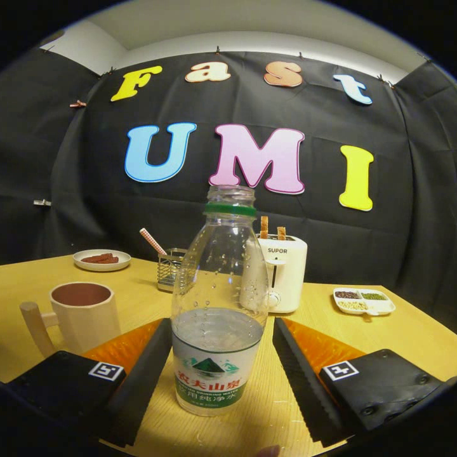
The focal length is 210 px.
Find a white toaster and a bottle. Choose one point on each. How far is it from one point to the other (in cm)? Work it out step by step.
White toaster: pixel (286, 273), depth ≈ 36.8 cm
Bottle: pixel (220, 305), depth ≈ 11.3 cm
Offset in the image plane ≈ 12.0 cm
Depth offset = 36.8 - 11.3 = 25.5 cm
Distance = √(offset in the image plane² + depth offset²) = √(12.0² + 25.5²) = 28.2 cm
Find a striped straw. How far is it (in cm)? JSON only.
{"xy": [152, 241], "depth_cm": 45.7}
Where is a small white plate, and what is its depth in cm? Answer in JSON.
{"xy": [102, 268], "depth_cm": 53.8}
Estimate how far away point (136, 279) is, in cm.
51.8
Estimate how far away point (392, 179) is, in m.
0.62
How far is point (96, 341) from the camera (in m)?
0.17
